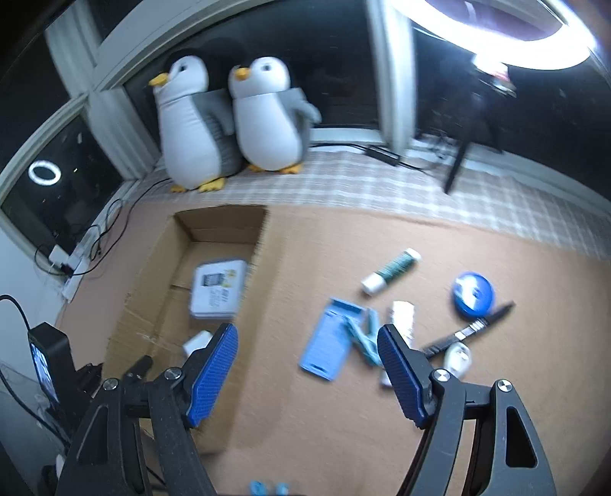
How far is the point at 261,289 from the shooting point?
9.22 inches

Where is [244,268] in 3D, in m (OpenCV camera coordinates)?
(-0.068, 0.005, 0.250)

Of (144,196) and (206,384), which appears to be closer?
(206,384)

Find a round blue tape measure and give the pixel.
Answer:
(472, 294)

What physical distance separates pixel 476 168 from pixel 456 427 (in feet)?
1.42

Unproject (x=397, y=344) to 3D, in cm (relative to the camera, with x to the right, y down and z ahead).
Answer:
(3.9, 3.4, 9.1)

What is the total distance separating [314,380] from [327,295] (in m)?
0.09

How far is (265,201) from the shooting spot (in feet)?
1.18

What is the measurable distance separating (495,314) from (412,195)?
0.20m

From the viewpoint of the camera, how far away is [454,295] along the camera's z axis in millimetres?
214

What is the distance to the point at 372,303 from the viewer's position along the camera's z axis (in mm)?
235

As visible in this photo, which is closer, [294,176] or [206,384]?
[206,384]

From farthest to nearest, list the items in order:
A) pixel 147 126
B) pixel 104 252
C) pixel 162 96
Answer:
pixel 147 126, pixel 104 252, pixel 162 96

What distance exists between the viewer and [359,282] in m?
0.25

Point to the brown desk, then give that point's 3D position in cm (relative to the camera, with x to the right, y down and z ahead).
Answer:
(382, 244), at (9.0, -2.3, 27.0)

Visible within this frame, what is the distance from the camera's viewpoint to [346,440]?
167mm

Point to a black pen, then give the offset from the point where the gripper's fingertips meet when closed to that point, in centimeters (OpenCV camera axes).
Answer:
(472,328), offset (16.1, 2.7, 5.5)

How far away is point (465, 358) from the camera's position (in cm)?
17.0

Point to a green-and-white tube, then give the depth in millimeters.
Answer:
(390, 270), 234 millimeters

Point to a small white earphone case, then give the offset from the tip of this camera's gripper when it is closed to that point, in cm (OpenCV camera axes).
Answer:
(457, 358), offset (13.7, 5.0, 4.3)

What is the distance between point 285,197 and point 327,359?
0.814 ft

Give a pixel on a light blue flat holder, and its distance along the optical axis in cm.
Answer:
(330, 340), 22.0 cm

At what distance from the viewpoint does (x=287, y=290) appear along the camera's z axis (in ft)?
0.87
